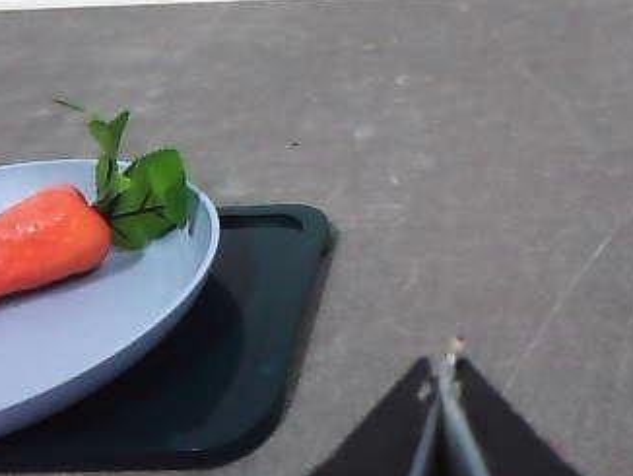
For the log: distance between the spot at [303, 432] and the spot at [45, 105] in metres? -> The 3D distance between the spot at [303, 432] and the spot at [45, 105] comes to 0.372 metres.
How far back from the lens is the spot at [303, 432] in metres? -> Along the camera's viewing axis, the spot at [303, 432] is 0.310 metres out.
What's the depth of the spot at [492, 232] in this frame in metres? -> The camera sees the spot at [492, 232] at a depth of 0.401 metres.
Is it the case that the spot at [160, 327] lies farther from the camera than the spot at [45, 105]? (yes/no) -> No
Find the distance between the spot at [270, 259] and the camera. (in metres) -> The estimated depth of the spot at [270, 259] from the camera is 0.398 metres.
Report the depth value at the spot at [519, 290]. (in metres) -> From the viewpoint of this photo, the spot at [519, 290] is 0.360 metres away.
